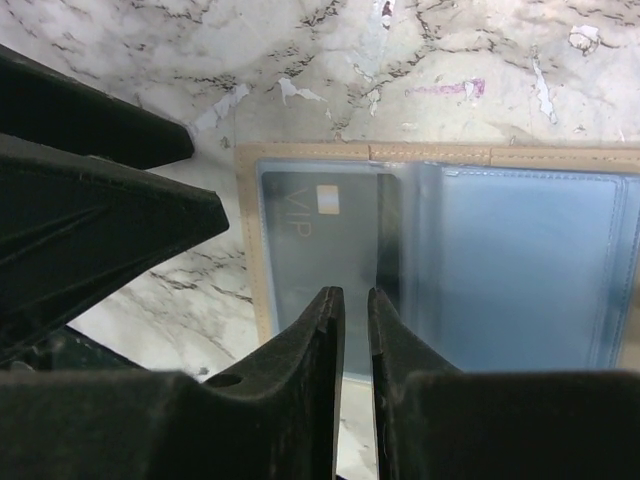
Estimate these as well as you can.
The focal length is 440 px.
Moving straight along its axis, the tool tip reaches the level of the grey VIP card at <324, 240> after 3 centimetres.
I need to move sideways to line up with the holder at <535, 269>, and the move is 6 centimetres to the right.
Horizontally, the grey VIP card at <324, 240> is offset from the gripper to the left.
